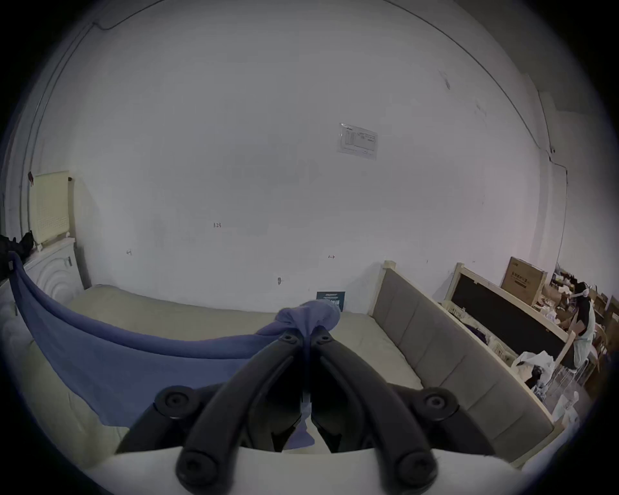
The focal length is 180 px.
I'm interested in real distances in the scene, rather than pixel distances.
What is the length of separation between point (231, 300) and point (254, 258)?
0.294m

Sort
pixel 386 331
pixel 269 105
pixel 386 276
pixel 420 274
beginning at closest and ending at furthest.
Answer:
pixel 269 105 → pixel 386 331 → pixel 386 276 → pixel 420 274

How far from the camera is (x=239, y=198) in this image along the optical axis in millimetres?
821

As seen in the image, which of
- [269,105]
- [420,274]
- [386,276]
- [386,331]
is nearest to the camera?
[269,105]

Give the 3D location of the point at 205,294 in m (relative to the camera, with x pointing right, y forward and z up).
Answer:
(-0.598, 0.920, -0.267)

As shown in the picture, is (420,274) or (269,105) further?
(420,274)

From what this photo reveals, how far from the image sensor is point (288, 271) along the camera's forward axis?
976 millimetres

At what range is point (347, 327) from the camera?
92.0cm

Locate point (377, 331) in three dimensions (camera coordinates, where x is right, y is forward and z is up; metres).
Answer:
(0.363, 0.876, -0.446)

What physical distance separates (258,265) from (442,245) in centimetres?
128.1

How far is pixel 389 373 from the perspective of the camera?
592 mm

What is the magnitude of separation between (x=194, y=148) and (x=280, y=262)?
0.742 m

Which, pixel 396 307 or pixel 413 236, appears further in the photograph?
pixel 413 236

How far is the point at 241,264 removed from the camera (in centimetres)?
91.5

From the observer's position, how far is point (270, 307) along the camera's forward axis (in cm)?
101.6

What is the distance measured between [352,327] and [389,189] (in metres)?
0.790

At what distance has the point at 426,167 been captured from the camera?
0.936m

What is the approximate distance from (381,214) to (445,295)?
42.21 inches

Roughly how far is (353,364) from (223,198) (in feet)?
2.969

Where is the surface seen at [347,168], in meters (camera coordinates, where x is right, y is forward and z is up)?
(0.193, 0.868, 0.408)

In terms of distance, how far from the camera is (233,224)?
0.851 meters

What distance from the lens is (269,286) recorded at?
97.8cm

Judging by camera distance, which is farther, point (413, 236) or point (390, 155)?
point (413, 236)
